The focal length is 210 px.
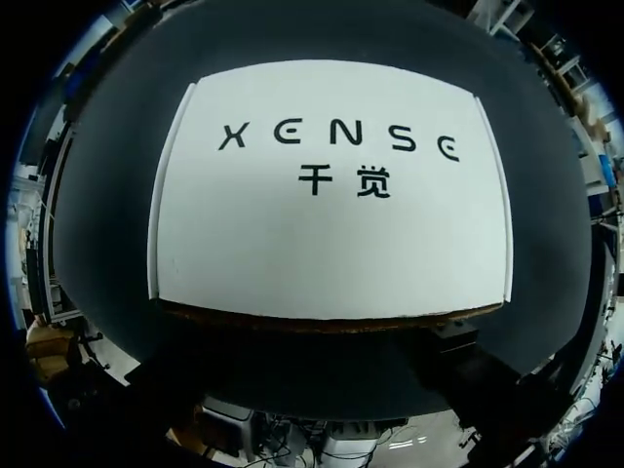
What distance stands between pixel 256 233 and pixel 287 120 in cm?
5.5

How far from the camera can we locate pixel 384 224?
0.258 ft

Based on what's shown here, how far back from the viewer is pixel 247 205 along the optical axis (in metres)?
0.08

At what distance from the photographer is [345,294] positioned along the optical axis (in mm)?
76

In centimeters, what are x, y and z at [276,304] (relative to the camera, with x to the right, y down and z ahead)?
(-1.8, 2.5, 7.7)

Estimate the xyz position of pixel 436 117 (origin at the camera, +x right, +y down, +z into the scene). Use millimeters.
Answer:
(63, -68, 84)

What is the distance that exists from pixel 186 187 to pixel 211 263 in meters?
0.04

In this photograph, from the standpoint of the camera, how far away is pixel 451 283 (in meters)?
0.07

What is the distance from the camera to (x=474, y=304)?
2.89 inches

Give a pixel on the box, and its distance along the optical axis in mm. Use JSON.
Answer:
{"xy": [331, 224], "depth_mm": 79}

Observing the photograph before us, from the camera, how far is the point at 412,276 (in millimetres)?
76

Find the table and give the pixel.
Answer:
(112, 245)

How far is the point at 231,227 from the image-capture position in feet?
0.26

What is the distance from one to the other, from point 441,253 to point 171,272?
12.5 centimetres

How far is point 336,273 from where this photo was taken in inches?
3.04

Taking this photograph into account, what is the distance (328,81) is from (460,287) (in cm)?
12.3
